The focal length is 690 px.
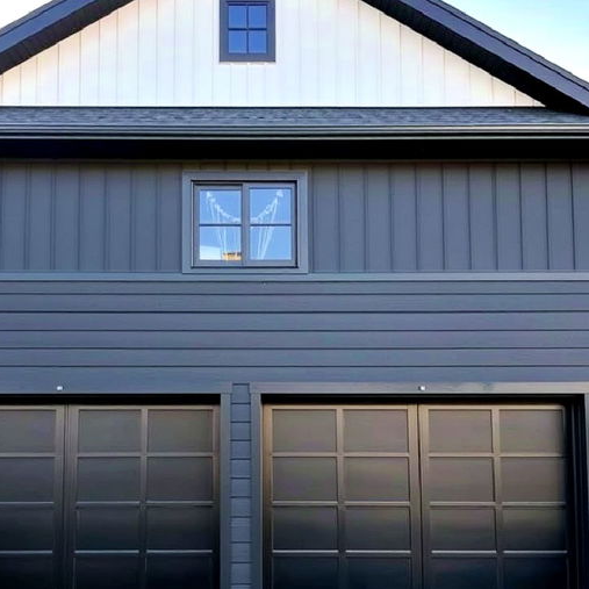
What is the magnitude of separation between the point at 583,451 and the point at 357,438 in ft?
6.50

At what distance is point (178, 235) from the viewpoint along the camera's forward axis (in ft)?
20.5

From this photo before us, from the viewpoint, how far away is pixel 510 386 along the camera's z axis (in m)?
6.24

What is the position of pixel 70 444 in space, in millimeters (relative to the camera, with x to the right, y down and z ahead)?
(-2019, 1348, 6043)

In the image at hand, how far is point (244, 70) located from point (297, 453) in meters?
3.77

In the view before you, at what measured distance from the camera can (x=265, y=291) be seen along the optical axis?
6.23m

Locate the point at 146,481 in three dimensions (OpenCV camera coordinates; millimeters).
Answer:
(-1323, 1678, 6048)

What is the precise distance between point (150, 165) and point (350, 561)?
400 centimetres

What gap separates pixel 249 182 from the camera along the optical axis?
20.9 ft

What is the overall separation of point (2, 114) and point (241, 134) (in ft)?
7.66

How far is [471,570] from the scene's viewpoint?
6137 millimetres

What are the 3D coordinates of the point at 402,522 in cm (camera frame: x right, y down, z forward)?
(97, 204, 616)

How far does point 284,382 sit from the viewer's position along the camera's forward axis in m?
6.10

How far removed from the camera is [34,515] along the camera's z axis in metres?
5.92

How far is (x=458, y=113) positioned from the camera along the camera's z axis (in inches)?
269

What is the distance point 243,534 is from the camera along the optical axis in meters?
5.88

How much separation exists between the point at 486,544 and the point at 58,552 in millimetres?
3808

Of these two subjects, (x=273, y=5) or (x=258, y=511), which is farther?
(x=273, y=5)

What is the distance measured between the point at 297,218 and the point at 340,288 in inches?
29.4
